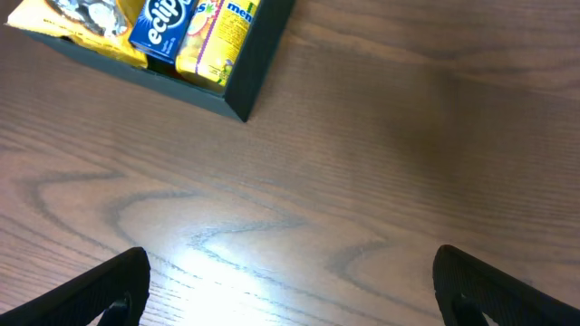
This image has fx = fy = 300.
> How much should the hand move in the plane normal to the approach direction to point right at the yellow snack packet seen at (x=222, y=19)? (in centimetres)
5.2 cm to the left, 7.7 cm up
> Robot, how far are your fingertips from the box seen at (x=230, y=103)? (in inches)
approximately 6.8 in
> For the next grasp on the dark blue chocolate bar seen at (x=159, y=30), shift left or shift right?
left
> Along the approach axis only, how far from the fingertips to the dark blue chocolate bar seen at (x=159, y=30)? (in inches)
approximately 7.0 in
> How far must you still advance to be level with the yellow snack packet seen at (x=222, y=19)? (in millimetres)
approximately 183 mm
